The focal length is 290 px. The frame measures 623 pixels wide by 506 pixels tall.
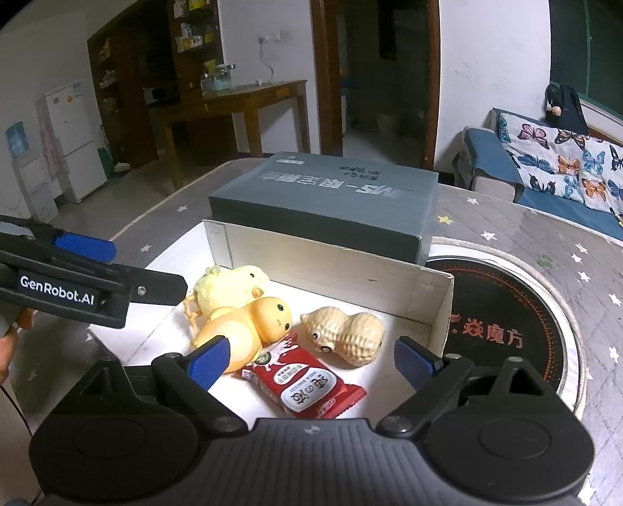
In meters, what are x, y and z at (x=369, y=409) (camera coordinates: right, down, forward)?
(0.047, 0.112, 0.211)

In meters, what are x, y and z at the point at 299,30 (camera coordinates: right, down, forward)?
(-0.081, -1.718, 1.563)

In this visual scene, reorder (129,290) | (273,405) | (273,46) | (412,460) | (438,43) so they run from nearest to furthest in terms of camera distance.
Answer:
1. (412,460)
2. (129,290)
3. (273,405)
4. (438,43)
5. (273,46)

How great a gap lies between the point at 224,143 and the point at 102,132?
214.2 cm

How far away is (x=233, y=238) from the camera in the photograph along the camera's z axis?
0.312m

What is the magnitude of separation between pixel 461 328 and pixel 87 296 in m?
0.308

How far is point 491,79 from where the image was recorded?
128.1 cm

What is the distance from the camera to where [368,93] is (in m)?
3.308

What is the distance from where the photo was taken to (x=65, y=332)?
28.2 cm

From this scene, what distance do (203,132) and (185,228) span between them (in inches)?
100.41

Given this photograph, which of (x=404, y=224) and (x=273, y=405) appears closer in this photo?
(x=273, y=405)

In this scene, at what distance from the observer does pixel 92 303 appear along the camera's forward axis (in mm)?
101

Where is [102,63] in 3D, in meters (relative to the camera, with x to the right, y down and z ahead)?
(-2.731, -2.695, 2.298)

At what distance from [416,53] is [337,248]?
3.793 m

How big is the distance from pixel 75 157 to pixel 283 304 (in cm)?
366.0

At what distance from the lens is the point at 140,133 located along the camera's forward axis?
116.17 inches

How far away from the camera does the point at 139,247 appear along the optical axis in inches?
16.55

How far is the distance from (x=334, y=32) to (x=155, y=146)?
275.5 centimetres

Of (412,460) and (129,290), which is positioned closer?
(412,460)

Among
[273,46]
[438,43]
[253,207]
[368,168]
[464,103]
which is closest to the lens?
[253,207]

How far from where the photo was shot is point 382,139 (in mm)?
3043

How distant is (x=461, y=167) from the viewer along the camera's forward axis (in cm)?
138.4

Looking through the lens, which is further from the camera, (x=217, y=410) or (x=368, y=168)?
(x=368, y=168)
